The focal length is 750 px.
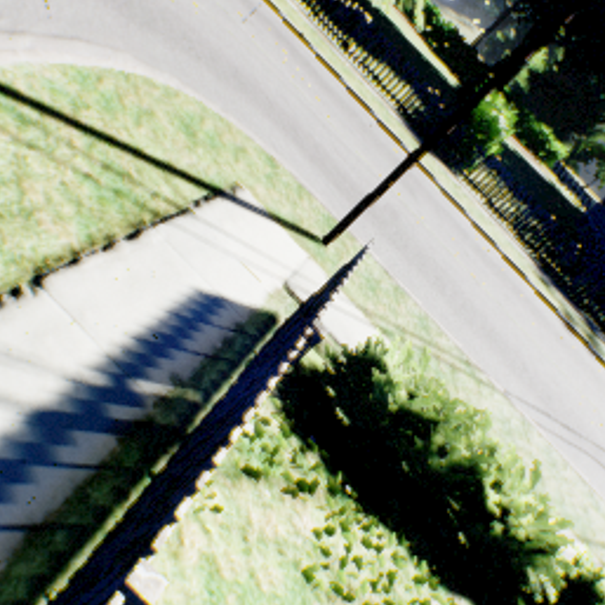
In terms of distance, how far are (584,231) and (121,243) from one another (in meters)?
39.5

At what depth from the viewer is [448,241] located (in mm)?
15664

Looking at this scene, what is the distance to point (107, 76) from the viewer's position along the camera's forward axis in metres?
8.26

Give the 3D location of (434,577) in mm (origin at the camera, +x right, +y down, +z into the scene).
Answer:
(1125, 2277, 6320)

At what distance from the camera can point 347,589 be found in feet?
18.1

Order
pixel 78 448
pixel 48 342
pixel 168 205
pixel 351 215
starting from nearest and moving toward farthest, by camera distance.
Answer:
pixel 78 448
pixel 48 342
pixel 168 205
pixel 351 215

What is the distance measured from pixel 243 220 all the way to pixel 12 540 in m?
5.04

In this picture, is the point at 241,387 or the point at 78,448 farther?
the point at 241,387

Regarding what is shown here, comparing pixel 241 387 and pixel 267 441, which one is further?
pixel 267 441

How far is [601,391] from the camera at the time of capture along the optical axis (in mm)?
16848

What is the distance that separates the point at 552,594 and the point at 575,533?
2.72 meters

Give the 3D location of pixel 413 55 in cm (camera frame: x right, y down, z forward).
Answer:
(629, -1388, 4102)

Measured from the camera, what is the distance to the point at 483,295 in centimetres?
1473

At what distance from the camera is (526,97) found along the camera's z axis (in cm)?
7044

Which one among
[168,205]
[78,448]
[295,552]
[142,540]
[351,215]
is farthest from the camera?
[351,215]

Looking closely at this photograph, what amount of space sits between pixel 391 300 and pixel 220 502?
547 cm

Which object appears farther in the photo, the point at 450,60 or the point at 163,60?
the point at 450,60

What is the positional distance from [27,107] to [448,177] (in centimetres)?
1561

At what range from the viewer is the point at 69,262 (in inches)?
220

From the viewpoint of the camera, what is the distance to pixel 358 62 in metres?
22.1

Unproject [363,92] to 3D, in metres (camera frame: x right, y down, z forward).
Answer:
(1.70, -5.64, 19.77)

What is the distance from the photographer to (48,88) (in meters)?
7.10

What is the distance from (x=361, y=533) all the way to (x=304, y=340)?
2288mm
